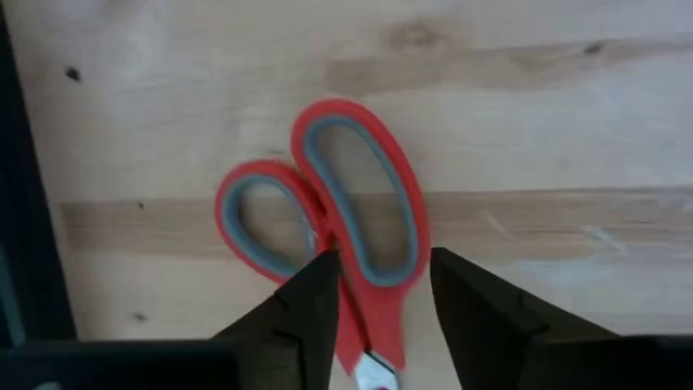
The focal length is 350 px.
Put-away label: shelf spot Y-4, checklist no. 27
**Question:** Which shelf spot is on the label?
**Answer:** The label gives shelf spot Y-4.

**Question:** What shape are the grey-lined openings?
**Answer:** Rounded, elongated ovals

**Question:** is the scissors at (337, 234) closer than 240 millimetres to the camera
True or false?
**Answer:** True

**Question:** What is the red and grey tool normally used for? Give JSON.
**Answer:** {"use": "cutting things such as paper"}

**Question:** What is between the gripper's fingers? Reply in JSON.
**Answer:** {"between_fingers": "scissors"}

